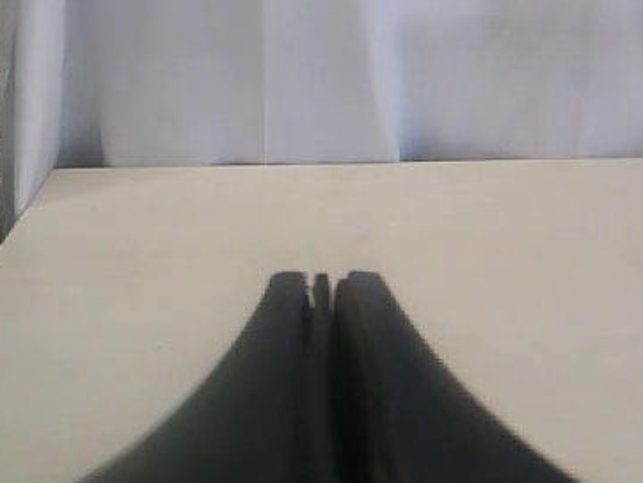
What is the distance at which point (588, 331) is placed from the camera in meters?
0.484

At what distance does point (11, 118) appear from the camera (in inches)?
26.27

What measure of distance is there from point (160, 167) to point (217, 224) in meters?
0.112

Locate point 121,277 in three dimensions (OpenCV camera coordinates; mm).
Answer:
(-127, 22, 567)

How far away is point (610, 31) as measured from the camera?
0.639 metres

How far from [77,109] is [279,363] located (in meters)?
0.641

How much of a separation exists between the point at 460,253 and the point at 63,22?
341 millimetres

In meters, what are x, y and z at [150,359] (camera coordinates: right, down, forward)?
(-0.093, 0.064, 0.491)

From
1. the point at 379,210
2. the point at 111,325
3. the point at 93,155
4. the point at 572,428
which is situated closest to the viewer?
the point at 572,428

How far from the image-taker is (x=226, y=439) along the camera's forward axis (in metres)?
0.076

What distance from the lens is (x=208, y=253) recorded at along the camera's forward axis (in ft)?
1.922

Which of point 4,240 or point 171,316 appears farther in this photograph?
point 4,240

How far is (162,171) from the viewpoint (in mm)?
701

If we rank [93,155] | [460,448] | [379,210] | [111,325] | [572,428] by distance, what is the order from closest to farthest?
[460,448]
[572,428]
[111,325]
[379,210]
[93,155]

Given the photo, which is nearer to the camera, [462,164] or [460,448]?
[460,448]

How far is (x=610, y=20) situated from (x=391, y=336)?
0.598 meters

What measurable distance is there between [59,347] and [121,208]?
0.538ft

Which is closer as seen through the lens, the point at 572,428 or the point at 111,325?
the point at 572,428

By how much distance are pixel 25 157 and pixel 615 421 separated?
46.6 centimetres

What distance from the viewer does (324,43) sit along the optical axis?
0.647 metres

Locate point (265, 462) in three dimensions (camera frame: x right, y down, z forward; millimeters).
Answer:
(-4, 17, 73)

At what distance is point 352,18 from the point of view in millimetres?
637

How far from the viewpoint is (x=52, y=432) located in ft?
1.457
